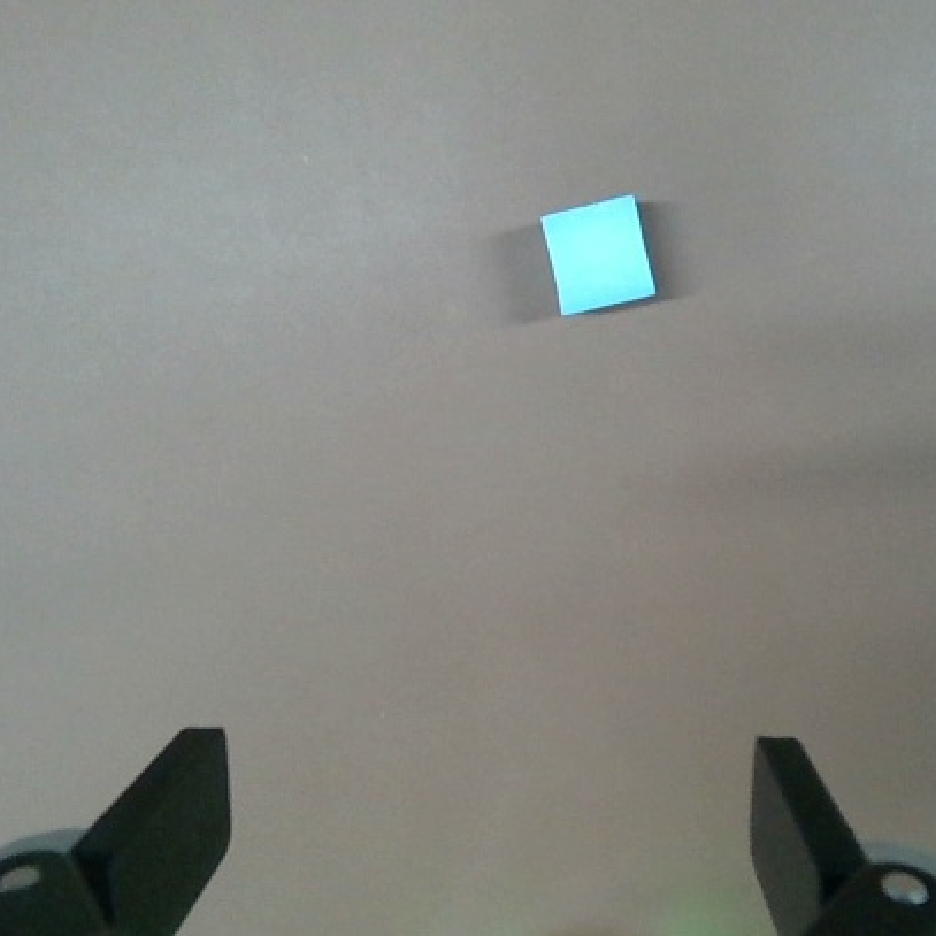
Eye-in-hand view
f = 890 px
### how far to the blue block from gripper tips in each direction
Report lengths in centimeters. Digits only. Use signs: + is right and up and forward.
[4.1, 14.7, 39.3]

